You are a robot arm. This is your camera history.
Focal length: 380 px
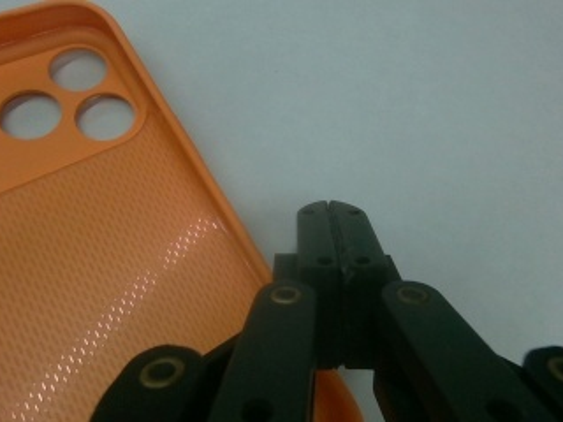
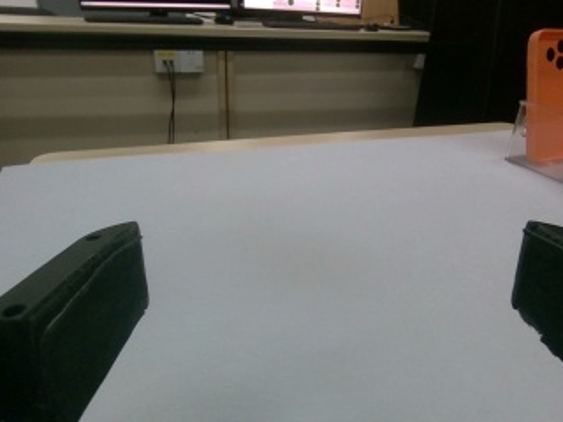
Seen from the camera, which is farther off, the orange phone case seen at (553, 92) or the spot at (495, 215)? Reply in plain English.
It would be the orange phone case seen at (553, 92).
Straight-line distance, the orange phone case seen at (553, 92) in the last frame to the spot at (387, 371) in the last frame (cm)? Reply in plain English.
43.6 centimeters
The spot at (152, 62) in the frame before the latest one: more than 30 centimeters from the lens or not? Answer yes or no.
No.
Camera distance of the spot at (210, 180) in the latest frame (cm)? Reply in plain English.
Somewhere near 38.8 centimeters.
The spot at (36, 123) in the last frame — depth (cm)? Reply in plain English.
132.0 centimeters or so.
